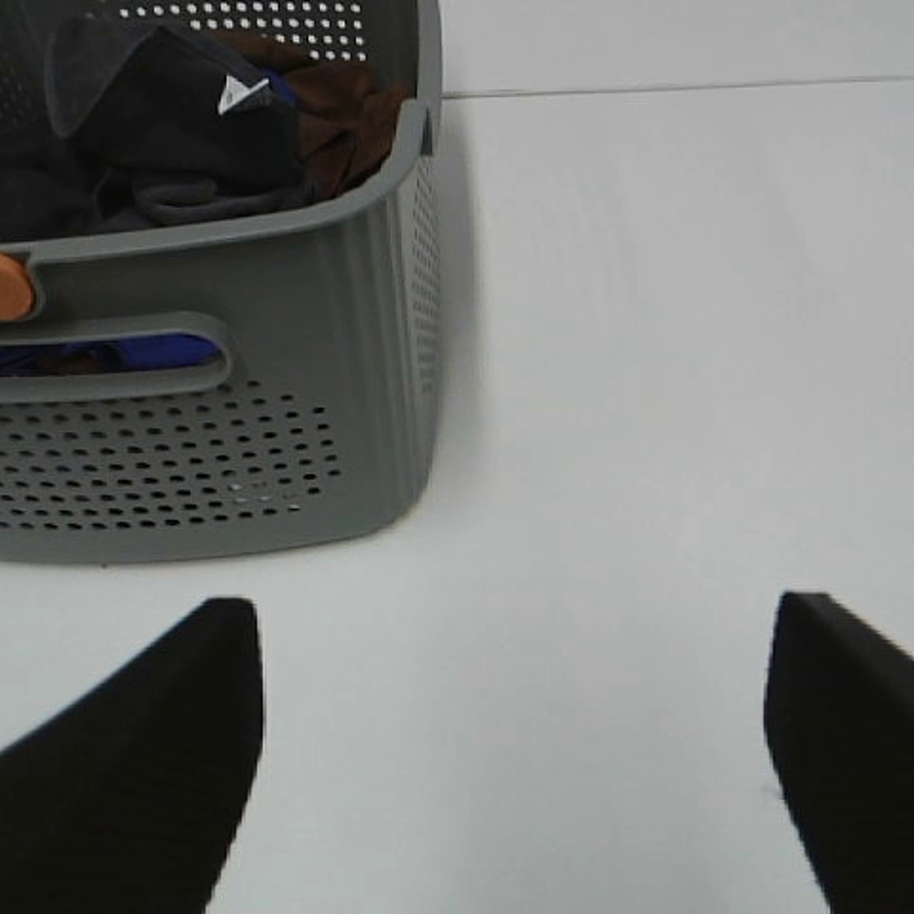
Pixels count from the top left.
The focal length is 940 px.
vertical gripper-frame offset to the towel at x=145, y=105 in inches?

2.0 inches up

How far forward must the end effector still travel before its fingertips come level with the grey perforated basket at x=195, y=459 in inches?

9.8 inches

What's the remaining forward stroke to the towel at x=145, y=105 in inches?

13.8 inches

